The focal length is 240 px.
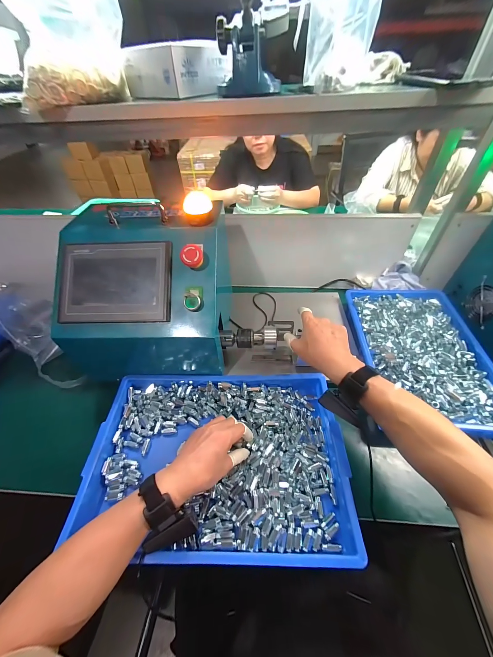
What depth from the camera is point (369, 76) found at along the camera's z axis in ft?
1.55

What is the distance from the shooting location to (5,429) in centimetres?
59.6

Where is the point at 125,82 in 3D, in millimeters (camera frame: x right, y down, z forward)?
(-220, -447, 445)

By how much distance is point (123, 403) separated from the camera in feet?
1.62

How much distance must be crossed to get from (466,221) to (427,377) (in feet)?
1.29

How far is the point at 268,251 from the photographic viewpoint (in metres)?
0.81

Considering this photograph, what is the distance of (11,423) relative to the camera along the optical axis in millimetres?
606

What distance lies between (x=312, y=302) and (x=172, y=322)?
42.5 centimetres

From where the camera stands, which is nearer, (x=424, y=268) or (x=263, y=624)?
(x=263, y=624)

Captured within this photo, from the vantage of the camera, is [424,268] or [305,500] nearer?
[305,500]

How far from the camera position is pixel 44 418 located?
673 millimetres

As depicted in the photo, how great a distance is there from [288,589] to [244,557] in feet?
0.80

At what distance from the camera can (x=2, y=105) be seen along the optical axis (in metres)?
0.39

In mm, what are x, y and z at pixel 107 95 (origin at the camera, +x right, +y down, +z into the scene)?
(-238, -398, 419)

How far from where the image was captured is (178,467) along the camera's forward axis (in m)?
0.35

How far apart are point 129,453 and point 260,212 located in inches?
41.22

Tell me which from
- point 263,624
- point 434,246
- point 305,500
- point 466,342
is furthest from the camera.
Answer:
point 434,246

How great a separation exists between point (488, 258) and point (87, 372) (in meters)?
0.99

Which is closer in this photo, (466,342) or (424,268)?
(466,342)

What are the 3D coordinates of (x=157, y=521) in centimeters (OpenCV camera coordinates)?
(-11.3, 24.5, 31.1)

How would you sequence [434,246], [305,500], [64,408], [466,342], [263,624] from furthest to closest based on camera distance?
[64,408] → [434,246] → [466,342] → [263,624] → [305,500]

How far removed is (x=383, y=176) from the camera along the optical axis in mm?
1120

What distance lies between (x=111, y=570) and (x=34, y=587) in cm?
7.6
